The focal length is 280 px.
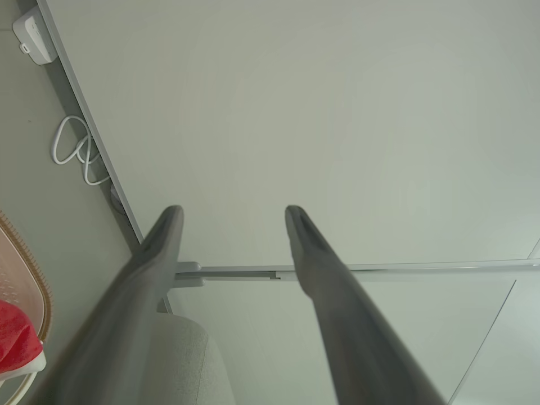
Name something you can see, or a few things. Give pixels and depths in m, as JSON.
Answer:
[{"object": "seat", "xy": [181, 349], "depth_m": 0.607}]

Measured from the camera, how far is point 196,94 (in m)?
0.603

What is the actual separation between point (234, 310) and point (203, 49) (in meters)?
0.900

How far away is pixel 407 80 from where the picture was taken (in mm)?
592

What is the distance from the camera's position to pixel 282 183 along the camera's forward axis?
73.9cm

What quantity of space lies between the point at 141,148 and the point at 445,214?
83.2 centimetres

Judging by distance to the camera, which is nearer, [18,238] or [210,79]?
[18,238]

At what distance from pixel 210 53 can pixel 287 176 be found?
1.118ft

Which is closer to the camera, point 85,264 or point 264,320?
point 85,264

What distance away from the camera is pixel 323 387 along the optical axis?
1.401 meters

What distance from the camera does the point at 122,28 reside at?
52.4cm

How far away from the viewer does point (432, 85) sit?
1.960ft

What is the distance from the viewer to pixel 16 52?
50.3 centimetres

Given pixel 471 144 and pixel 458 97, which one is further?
pixel 471 144

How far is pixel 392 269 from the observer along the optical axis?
2.995 feet

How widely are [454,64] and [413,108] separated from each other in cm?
10.9

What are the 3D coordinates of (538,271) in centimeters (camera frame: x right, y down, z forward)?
(79.3, 20.6, 85.5)

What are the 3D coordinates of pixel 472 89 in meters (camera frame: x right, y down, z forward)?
(0.429, -0.241, 0.601)
